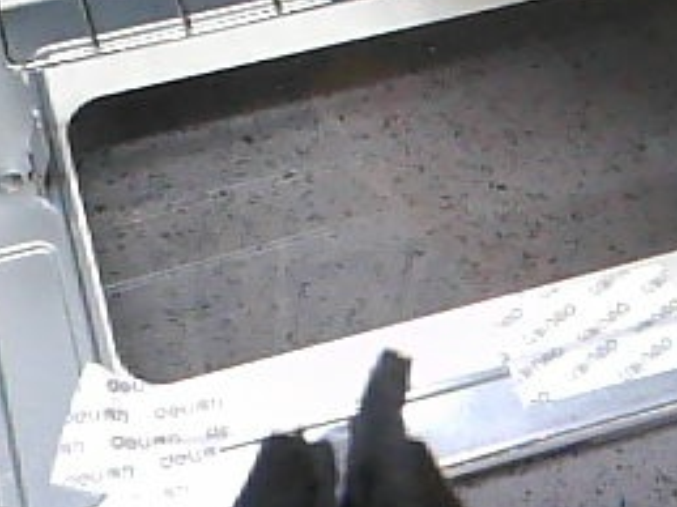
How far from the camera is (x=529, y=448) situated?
302 millimetres

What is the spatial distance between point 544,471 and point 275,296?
0.088m

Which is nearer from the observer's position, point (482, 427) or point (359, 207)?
point (482, 427)

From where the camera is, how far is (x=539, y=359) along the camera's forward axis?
309 mm

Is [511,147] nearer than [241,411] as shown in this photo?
No

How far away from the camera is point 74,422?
0.299m

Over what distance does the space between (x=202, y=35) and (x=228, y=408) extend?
4.34 inches

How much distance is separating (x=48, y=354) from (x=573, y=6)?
0.205m

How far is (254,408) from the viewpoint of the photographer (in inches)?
11.95

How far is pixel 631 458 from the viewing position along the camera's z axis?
334 mm

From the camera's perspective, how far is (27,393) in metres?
0.304

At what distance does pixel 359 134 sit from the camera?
0.386 m

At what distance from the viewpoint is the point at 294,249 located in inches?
14.41

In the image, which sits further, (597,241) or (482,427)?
(597,241)

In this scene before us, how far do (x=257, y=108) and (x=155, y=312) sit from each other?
0.075 meters

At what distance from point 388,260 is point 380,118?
0.049 metres

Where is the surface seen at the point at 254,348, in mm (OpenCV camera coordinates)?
(-23, 26, 350)

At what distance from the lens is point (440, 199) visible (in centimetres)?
37.4

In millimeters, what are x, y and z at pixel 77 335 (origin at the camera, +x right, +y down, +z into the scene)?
(-63, 20, 311)

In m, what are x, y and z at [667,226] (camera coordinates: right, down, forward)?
(0.095, -0.008, 0.369)

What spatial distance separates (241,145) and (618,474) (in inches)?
5.72
